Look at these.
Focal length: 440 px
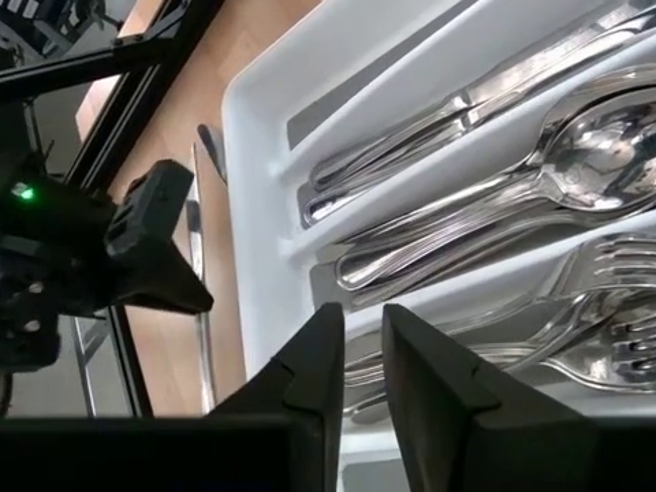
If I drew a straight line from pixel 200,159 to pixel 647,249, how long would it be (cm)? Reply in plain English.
The estimated distance from pixel 647,249 to pixel 200,159 is 34.8 centimeters.

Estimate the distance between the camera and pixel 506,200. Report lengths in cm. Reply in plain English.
The photo places pixel 506,200 at a depth of 19.7 centimeters.

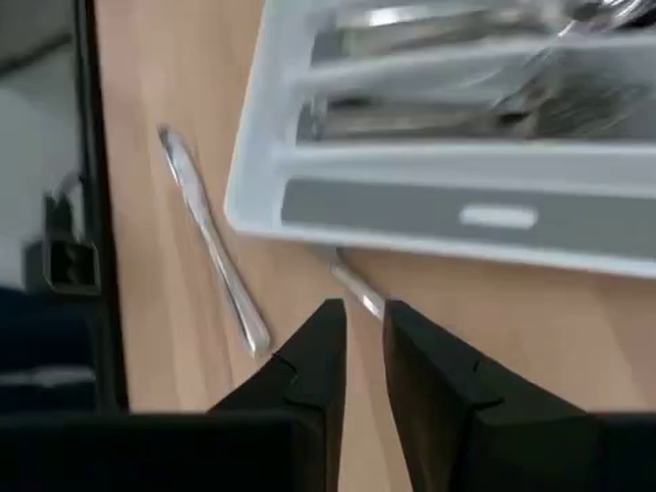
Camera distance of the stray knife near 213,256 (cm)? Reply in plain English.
The camera is separated from the stray knife near 213,256 by 33.0 centimeters.

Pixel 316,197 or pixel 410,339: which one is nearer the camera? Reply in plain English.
Between pixel 316,197 and pixel 410,339, the one more in the foreground is pixel 410,339.

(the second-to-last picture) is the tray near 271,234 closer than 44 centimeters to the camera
Yes

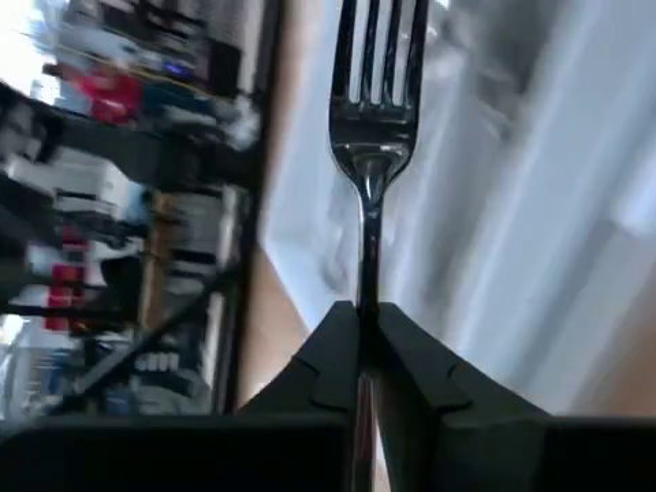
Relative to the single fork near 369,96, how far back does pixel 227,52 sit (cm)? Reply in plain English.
The depth of pixel 227,52 exceeds that of the single fork near 369,96 by 308.4 centimeters.

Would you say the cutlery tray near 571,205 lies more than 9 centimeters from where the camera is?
Yes

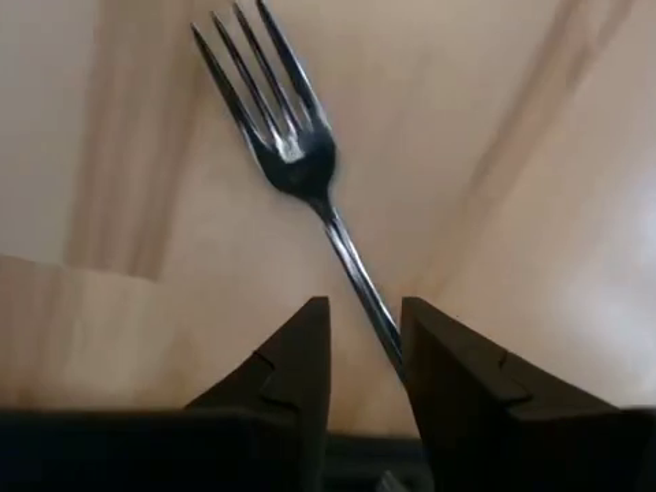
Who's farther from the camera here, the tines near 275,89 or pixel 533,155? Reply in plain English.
Looking at the tines near 275,89 and pixel 533,155, the one further back is pixel 533,155.

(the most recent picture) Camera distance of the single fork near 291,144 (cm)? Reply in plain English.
The camera sees the single fork near 291,144 at a depth of 12.0 centimeters.

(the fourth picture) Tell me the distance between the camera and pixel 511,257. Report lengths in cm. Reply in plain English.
Pixel 511,257 appears at a camera distance of 16.2 centimeters.

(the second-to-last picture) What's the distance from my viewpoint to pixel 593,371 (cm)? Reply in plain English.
The range from the camera to pixel 593,371 is 17.9 centimeters.

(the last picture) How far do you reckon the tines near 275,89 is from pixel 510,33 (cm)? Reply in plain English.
From the tines near 275,89 to pixel 510,33 it is 6.3 centimeters.

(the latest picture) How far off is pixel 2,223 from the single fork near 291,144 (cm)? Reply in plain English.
The single fork near 291,144 and pixel 2,223 are 8.0 centimeters apart.

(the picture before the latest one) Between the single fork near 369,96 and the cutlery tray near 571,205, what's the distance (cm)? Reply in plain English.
The direct distance between the single fork near 369,96 and the cutlery tray near 571,205 works out to 12.8 centimeters.

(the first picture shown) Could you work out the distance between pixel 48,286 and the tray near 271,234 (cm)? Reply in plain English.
distance from pixel 48,286 to the tray near 271,234 is roughly 13.0 centimeters

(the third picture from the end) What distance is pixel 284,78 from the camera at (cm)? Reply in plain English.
The z-distance from the camera to pixel 284,78 is 32.4 centimeters.

